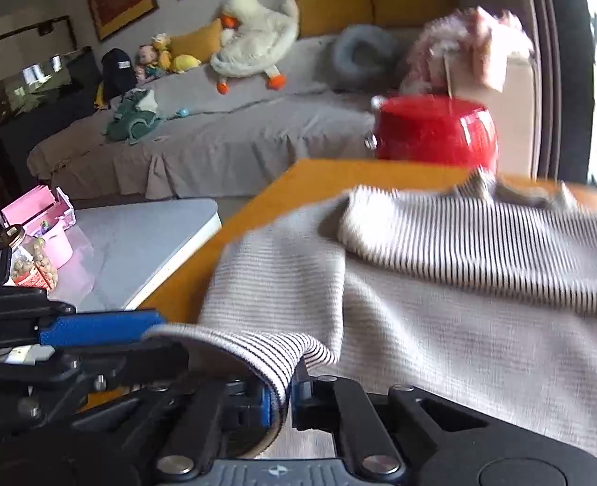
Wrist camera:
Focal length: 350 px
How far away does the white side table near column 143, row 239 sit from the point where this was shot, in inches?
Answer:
26.9 in
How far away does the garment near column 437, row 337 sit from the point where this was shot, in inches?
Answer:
7.5 in
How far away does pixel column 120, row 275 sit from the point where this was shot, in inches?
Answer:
22.9 in
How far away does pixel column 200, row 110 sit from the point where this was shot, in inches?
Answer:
71.7 in
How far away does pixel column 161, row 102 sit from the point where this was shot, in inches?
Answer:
75.6 in
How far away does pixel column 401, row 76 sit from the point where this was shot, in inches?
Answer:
50.3 in
